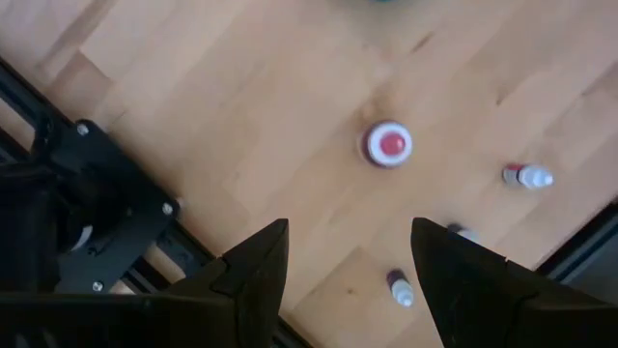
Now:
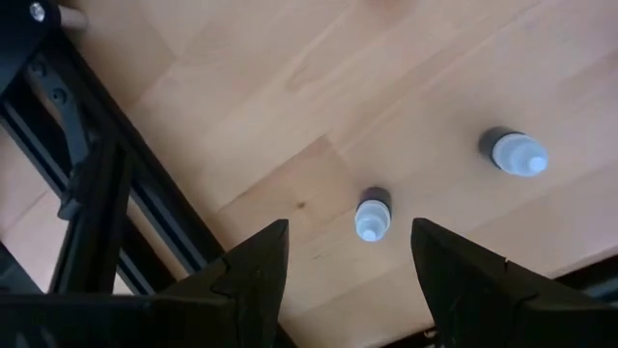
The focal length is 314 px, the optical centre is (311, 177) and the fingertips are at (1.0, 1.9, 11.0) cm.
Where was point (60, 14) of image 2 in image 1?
[179, 205]
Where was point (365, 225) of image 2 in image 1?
[402, 296]
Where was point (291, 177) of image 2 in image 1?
[340, 276]
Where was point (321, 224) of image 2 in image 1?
[366, 300]
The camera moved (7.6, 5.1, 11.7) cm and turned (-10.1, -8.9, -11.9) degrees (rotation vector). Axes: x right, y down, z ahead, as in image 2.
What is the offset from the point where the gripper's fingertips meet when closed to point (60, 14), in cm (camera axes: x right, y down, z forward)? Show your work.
In image 1: (179, 205)
Lens distortion: small
Corrected for the turn = (179, 205) rotated by (10.1, 8.9, 11.9) degrees = (235, 128)
Disparity in x = 235 − 60 = 175 px
Pixels from centre = 235 − 311 = -76 px
Depth = (focal length × move right − pixels from centre × move ahead) ÷ disparity = (314 × 7.6 − (-76) × 11.7) ÷ 175 = (2386.4 − (-889.2)) ÷ 175 = 3275.6 ÷ 175 = 18.7 cm
Right of the camera ≈ -15.2 cm
Down from the camera ≈ -9.8 cm
From the fingertips = (right, down, depth) − fingertips = (-15.2, -9.8, 18.7) − (1.0, 1.9, 11.0) = (-16.2, -11.7, 7.7) cm
Would closing now pinch that exact spot? no
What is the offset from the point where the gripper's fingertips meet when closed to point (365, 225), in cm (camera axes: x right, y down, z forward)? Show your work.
In image 1: (402, 296)
Lens distortion: small
Corrected for the turn = (402, 296) rotated by (10.1, 8.9, 11.9) degrees = (429, 262)
Disparity in x = 429 − 365 = 64 px
Pixels from centre = 429 − 311 = 118 px
Depth = (focal length × move right − pixels from centre × move ahead) ÷ disparity = (314 × 7.6 − 118 × 11.7) ÷ 64 = (2386.4 − 1380.6) ÷ 64 = 1005.8 ÷ 64 = 15.7 cm
Right of the camera = (x − centre x) × depth ÷ focal length = (365 − 311) × 15.7 ÷ 314 = 2.7 cm
Down from the camera = (y − centre y) × depth ÷ focal length = (225 − 177) × 15.7 ÷ 314 = 2.4 cm
From the fingertips = (right, down, depth) − fingertips = (2.7, 2.4, 15.7) − (1.0, 1.9, 11.0) = (1.7, 0.5, 4.7) cm
Would closing now pinch that exact spot? no
